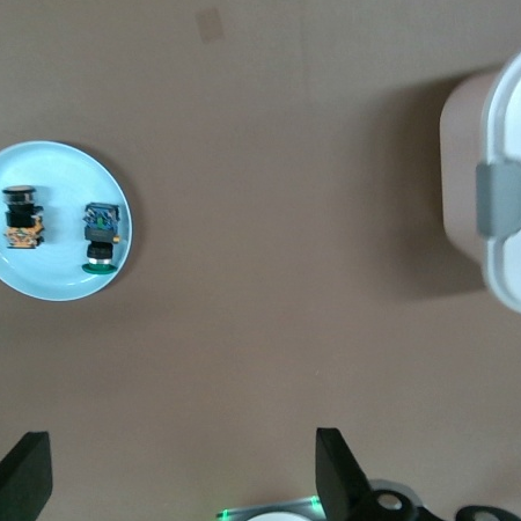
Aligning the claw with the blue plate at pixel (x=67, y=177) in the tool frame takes 15.6 centimeters to the left and 13.4 centimeters up.
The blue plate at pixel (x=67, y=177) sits 40.9 centimeters from the gripper's fingertips.
